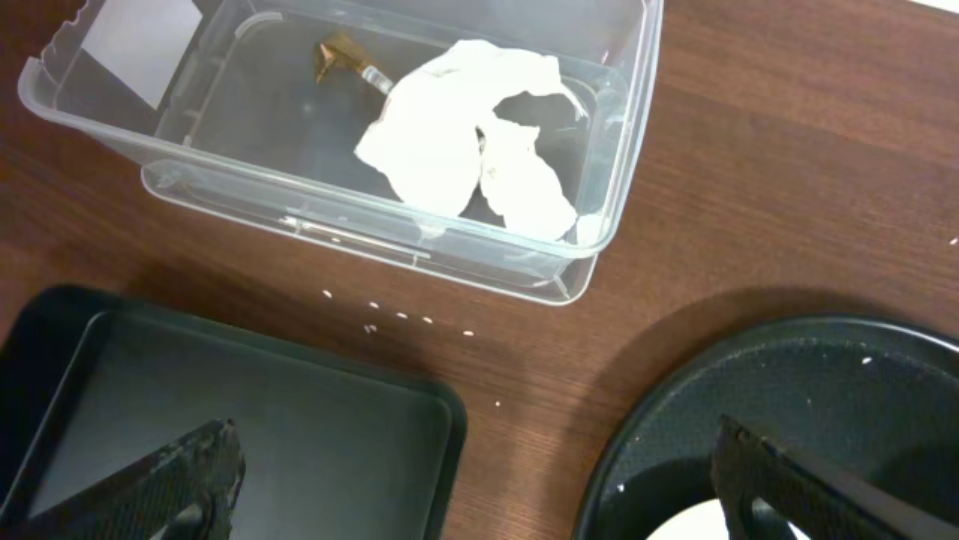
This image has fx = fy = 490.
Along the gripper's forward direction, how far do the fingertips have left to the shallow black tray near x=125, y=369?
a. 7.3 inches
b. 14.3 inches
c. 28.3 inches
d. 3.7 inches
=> a. 7.3 inches
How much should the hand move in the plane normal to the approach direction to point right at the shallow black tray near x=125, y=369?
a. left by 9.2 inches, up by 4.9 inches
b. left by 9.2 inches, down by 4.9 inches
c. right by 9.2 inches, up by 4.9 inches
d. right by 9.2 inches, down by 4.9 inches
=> b. left by 9.2 inches, down by 4.9 inches
